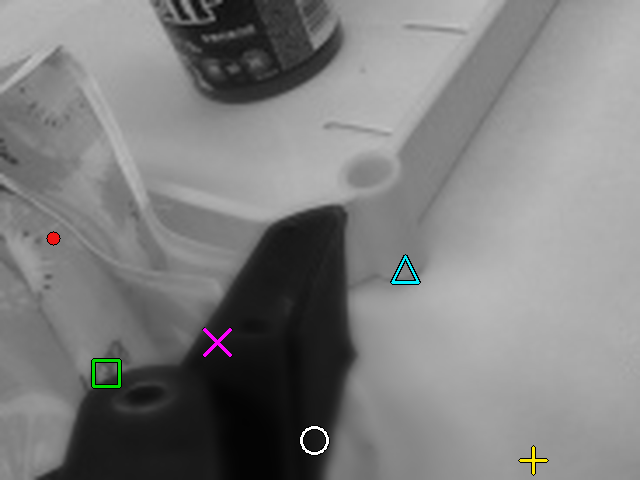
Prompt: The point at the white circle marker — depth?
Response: 81 millimeters

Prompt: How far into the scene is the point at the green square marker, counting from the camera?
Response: 168 millimeters

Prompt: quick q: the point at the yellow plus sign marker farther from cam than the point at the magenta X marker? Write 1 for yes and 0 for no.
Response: 1

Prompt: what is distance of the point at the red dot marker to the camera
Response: 186 millimeters

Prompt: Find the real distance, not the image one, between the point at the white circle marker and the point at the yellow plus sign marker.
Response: 105 millimeters

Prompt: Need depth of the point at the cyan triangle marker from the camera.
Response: 213 millimeters

